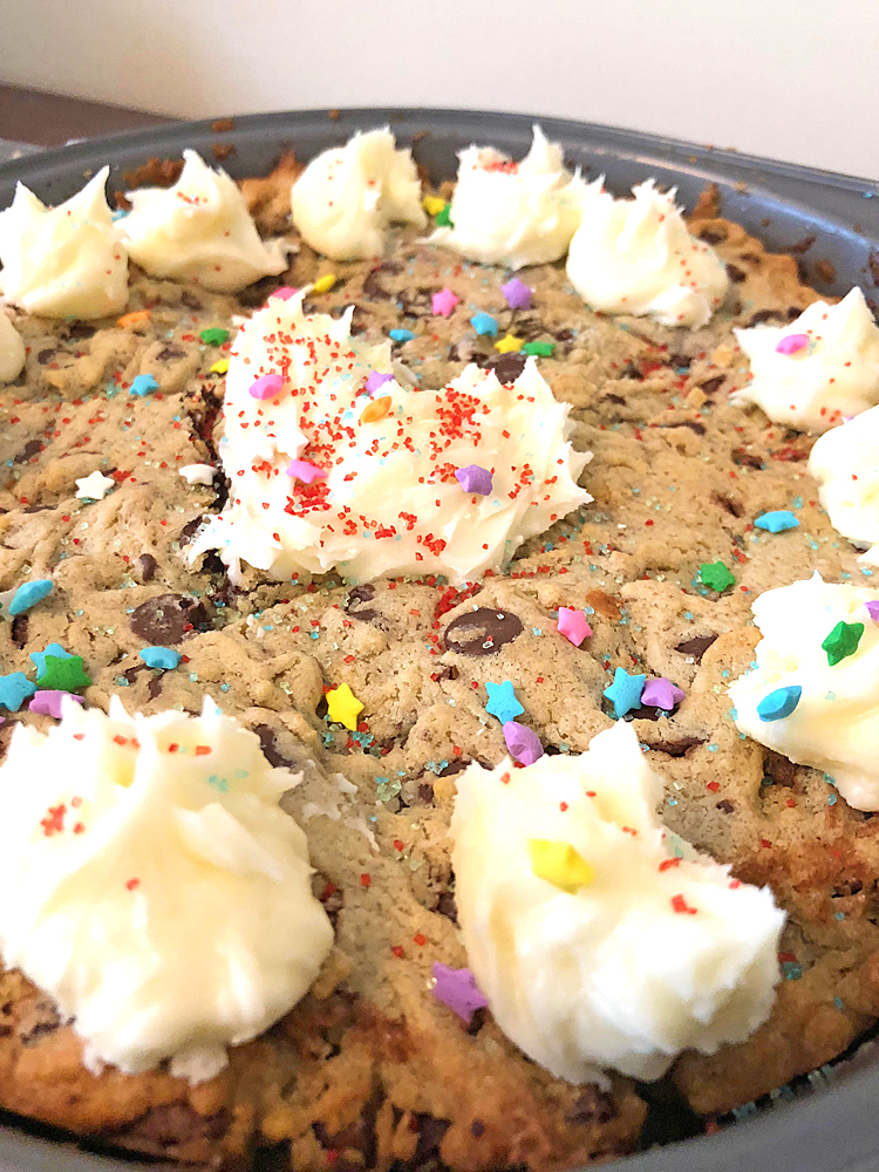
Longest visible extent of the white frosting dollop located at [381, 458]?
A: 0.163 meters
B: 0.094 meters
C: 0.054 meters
C
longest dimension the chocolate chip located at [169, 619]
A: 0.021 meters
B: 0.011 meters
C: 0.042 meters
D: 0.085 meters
B
